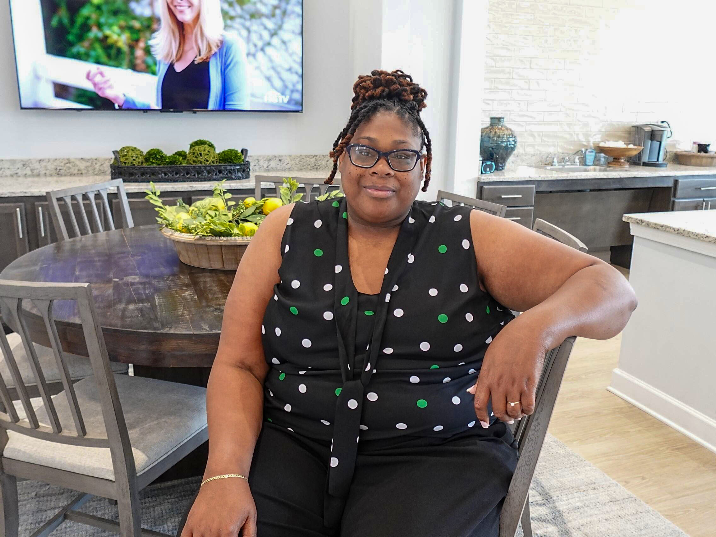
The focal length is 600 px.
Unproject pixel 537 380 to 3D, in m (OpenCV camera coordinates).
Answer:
(0.29, 0.18, 0.96)

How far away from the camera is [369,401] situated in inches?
46.1

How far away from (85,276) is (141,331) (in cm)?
56

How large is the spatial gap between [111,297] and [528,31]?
3.90 metres

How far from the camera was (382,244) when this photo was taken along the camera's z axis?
4.30ft

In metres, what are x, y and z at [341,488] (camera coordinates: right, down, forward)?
(-0.03, 0.42, 1.15)

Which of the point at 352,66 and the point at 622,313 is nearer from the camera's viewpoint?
the point at 622,313

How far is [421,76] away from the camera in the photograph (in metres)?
3.52

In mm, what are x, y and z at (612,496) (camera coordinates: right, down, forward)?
(869, 778, 2046)

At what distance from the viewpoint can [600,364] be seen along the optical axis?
316cm

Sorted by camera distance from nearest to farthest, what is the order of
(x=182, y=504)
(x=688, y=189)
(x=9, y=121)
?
(x=182, y=504)
(x=9, y=121)
(x=688, y=189)

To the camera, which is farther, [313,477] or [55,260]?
[55,260]

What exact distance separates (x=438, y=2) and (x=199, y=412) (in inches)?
108

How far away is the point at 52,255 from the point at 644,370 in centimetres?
246

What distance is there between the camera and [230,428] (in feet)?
3.88

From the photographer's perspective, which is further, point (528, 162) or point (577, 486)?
point (528, 162)

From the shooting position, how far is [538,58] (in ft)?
15.0

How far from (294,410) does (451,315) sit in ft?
1.24

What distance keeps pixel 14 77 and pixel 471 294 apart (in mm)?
3440

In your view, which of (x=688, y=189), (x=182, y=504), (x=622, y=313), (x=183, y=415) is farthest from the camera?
(x=688, y=189)

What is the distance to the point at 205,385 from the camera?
207 centimetres

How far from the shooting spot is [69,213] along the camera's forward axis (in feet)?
10.5

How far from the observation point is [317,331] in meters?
1.22
